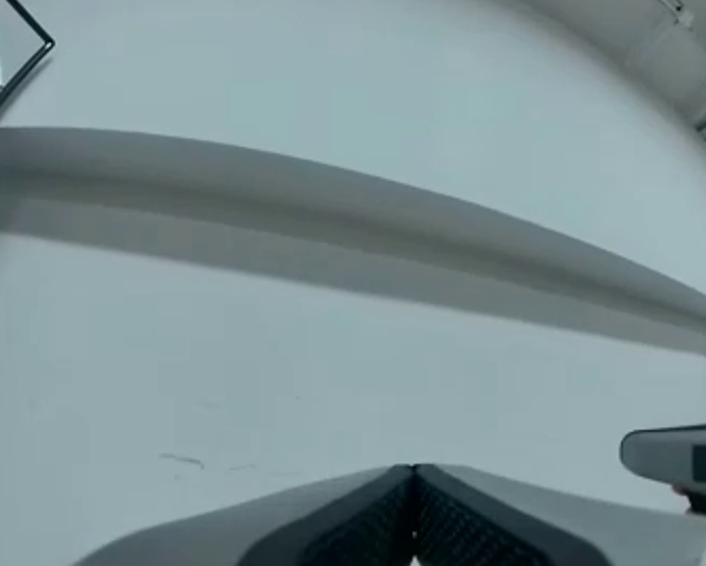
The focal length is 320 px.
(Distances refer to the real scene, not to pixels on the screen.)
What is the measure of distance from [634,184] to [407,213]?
783 mm

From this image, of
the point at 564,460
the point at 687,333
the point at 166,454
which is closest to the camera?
the point at 166,454

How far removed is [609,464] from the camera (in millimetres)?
557

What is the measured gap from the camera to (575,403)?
1.976 ft

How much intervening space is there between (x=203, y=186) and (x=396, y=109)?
40.4 cm

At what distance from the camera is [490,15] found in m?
0.961

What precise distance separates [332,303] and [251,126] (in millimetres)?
338

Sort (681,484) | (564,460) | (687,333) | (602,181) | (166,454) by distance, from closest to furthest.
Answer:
(681,484) < (166,454) < (564,460) < (602,181) < (687,333)

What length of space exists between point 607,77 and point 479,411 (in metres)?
1.607

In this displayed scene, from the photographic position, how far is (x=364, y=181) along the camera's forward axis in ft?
1.760

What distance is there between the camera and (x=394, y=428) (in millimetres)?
526

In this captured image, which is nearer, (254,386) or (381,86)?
(254,386)

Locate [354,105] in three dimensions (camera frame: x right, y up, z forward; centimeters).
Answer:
(-0.5, 34.1, 57.9)

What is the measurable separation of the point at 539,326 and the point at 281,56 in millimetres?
822

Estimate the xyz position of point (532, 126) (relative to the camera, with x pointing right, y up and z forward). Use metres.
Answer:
(0.445, 0.409, 0.696)

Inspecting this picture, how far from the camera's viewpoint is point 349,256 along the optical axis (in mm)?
631

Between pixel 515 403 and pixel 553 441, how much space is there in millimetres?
136

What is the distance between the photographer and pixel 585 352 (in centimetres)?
65.8

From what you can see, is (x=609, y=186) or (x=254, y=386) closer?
(x=254, y=386)

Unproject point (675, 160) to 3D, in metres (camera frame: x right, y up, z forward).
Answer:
(1.386, 0.573, 0.949)

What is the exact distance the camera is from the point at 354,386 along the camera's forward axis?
54.3cm

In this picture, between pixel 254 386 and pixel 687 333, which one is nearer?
pixel 254 386

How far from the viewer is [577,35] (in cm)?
123.3
